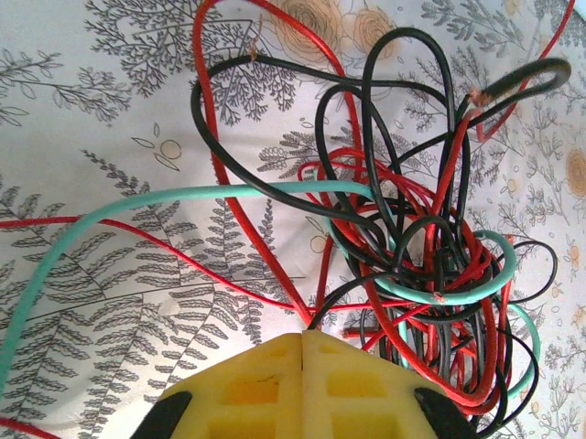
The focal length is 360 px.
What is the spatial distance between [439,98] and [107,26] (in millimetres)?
167

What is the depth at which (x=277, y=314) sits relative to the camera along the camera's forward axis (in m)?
0.149

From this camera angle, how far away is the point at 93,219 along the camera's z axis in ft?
0.382

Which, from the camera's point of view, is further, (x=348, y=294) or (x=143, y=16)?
(x=348, y=294)

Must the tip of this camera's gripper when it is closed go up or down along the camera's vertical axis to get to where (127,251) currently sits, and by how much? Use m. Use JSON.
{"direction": "up", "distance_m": 0.024}

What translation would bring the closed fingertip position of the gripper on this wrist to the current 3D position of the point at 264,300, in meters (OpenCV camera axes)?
(-0.015, -0.002, 0.052)

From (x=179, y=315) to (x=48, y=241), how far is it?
0.159 ft

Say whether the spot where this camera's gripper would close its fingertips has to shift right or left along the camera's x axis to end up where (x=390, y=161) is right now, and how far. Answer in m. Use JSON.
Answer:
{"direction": "right", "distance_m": 0.047}

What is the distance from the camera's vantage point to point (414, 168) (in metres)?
0.194

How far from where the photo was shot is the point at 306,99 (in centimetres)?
16.2

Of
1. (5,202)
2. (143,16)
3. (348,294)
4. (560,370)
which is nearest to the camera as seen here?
(5,202)

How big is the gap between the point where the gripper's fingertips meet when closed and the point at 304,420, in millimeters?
38

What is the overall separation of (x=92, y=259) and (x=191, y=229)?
34 millimetres

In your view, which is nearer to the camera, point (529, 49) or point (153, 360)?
point (153, 360)

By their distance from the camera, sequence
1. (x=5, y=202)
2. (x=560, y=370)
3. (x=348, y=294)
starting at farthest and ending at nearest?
(x=560, y=370) > (x=348, y=294) > (x=5, y=202)

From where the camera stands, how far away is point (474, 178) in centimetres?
21.9

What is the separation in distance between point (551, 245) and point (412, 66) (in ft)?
0.567

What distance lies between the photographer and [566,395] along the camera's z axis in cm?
25.7

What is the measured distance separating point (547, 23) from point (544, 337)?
0.785ft

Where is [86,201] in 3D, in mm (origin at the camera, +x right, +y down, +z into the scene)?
(-70, -6, 117)

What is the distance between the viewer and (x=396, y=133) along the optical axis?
0.618 feet

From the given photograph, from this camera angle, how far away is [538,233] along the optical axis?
0.252m

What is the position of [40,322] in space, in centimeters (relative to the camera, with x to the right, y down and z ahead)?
(-7.9, 3.2, 10.9)

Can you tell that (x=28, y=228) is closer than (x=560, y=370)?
Yes

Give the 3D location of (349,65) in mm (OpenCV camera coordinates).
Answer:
(26, -77, 176)

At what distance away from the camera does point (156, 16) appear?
0.432 ft

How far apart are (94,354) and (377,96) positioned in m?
0.167
